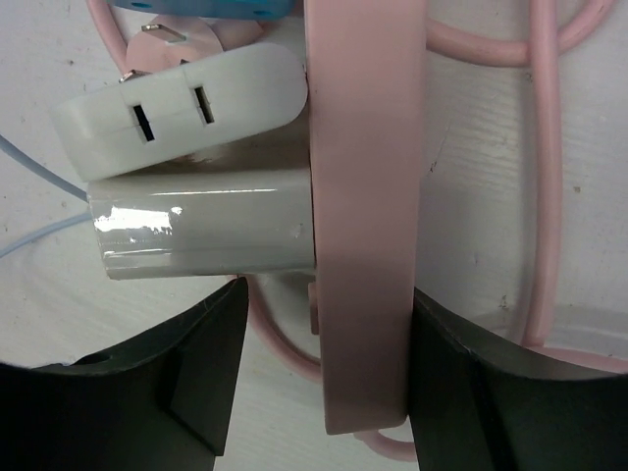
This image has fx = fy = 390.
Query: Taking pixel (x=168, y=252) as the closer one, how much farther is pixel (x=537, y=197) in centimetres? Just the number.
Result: 3.4
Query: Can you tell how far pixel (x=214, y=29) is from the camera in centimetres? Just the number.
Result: 12.5
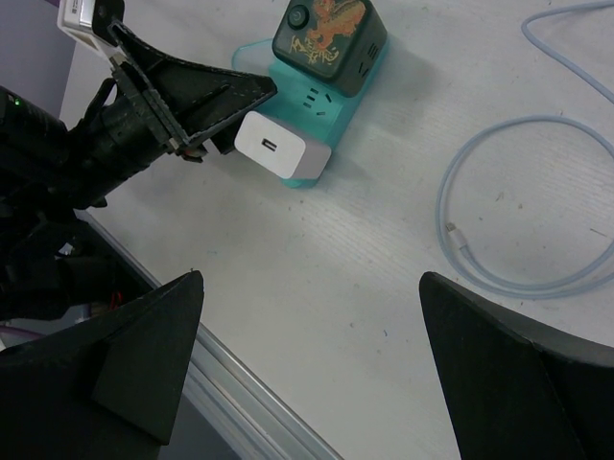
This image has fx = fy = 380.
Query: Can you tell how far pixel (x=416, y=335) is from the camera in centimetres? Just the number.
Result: 30.6
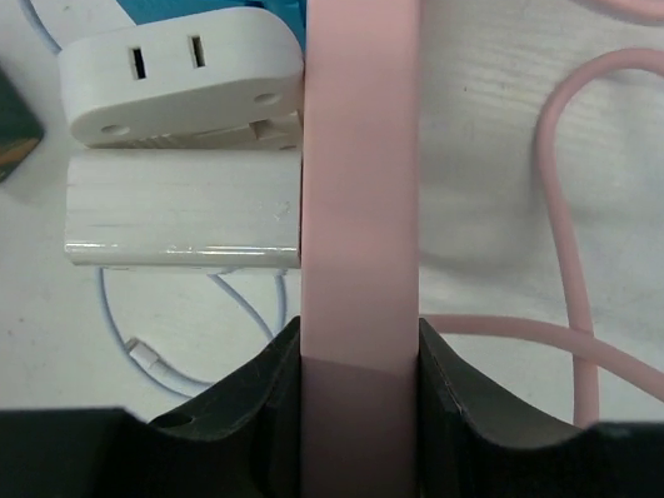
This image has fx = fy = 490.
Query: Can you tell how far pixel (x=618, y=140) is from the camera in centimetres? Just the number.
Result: 20.0
